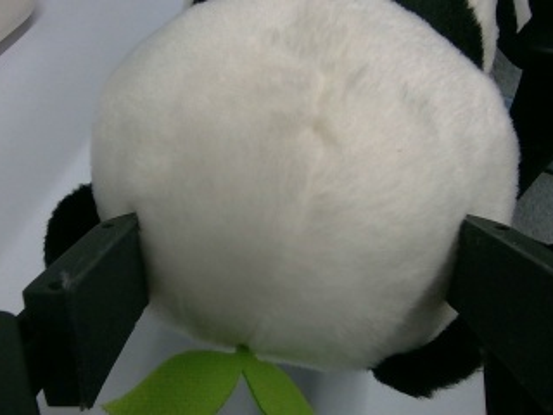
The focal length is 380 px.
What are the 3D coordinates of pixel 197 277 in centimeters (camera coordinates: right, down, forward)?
(-1.9, 1.7, 9.1)

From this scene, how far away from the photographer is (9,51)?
0.767 ft

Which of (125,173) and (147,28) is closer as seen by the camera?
(125,173)

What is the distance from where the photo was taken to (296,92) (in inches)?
3.23

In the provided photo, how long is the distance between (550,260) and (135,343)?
15.0cm

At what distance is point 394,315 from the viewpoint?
0.090 meters

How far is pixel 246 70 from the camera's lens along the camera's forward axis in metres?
0.084

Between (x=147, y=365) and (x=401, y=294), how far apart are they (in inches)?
4.58

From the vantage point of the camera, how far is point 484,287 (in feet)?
0.258

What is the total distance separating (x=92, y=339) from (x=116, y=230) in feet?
0.083

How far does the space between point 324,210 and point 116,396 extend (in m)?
0.125

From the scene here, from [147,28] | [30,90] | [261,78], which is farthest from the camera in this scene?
[147,28]

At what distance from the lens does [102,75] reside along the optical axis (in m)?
0.237

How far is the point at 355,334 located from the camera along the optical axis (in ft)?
0.292

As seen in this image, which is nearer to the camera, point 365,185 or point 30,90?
point 365,185

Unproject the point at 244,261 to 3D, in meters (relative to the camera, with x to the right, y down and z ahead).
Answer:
(-0.007, 0.012, 0.085)

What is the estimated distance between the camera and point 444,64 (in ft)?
0.290

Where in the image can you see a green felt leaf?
(213, 389)
